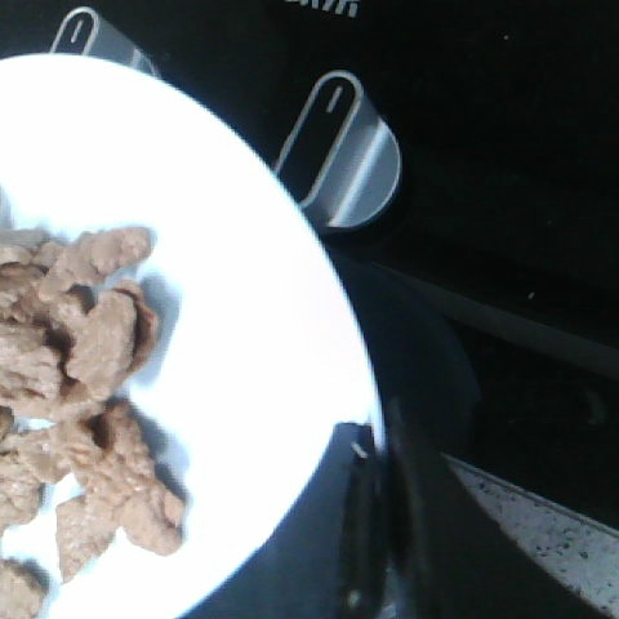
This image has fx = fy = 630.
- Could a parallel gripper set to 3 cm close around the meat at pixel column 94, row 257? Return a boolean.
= true
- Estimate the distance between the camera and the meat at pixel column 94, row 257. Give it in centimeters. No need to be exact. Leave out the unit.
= 15
